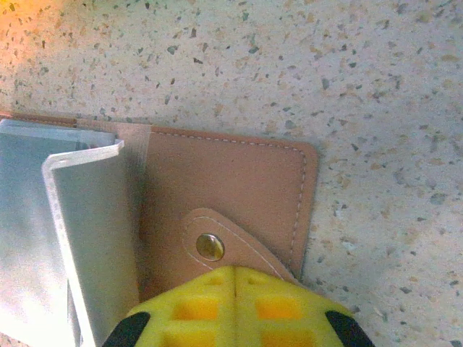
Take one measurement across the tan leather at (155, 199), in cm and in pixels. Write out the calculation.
True size ≈ 6.7 cm
Endpoints: (147, 297), (161, 127)
Size in the image = √((161 − 147)² + (297 − 127)²) = 171 px
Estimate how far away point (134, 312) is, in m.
0.064
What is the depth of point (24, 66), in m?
0.136
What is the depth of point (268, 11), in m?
0.090
